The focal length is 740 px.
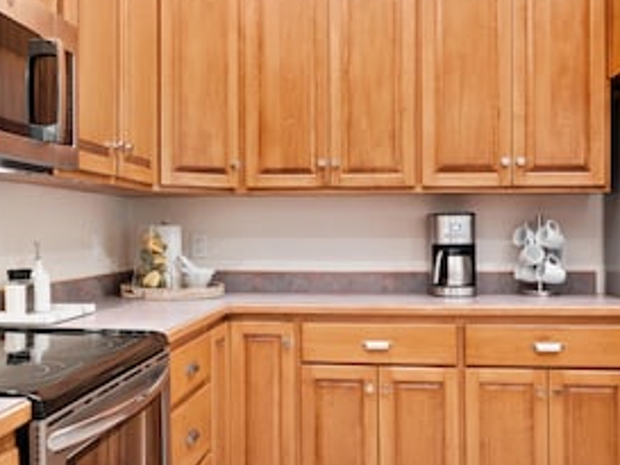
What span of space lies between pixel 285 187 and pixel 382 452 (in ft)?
3.76

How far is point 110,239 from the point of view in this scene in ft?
10.6

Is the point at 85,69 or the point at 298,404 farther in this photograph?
the point at 298,404

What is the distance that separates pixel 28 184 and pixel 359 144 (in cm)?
136

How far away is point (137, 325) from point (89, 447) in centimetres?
74

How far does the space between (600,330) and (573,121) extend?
0.85 m

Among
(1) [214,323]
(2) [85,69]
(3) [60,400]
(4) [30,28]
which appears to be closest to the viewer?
(3) [60,400]

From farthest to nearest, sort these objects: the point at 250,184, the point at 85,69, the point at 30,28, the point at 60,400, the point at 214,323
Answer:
the point at 250,184 → the point at 214,323 → the point at 85,69 → the point at 30,28 → the point at 60,400

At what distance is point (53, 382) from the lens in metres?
1.34

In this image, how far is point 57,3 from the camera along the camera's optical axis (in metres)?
2.01

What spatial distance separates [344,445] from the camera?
2.89 metres

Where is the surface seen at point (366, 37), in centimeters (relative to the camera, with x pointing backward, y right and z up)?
(-313, 23, 82)

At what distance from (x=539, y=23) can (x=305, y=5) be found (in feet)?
3.13

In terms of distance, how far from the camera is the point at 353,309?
9.39 ft

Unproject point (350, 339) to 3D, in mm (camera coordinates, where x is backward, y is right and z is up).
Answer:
(-2884, 151, -411)

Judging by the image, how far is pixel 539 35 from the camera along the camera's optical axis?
3067mm

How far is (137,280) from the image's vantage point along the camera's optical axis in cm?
319

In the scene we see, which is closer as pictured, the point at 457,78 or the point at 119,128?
the point at 119,128

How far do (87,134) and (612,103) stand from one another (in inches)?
83.3

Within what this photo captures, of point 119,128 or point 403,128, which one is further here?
point 403,128

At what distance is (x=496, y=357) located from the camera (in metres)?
2.83

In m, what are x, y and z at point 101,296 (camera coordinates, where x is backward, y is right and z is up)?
(-3.04, -0.87, -0.26)

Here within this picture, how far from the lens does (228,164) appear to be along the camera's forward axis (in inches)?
124
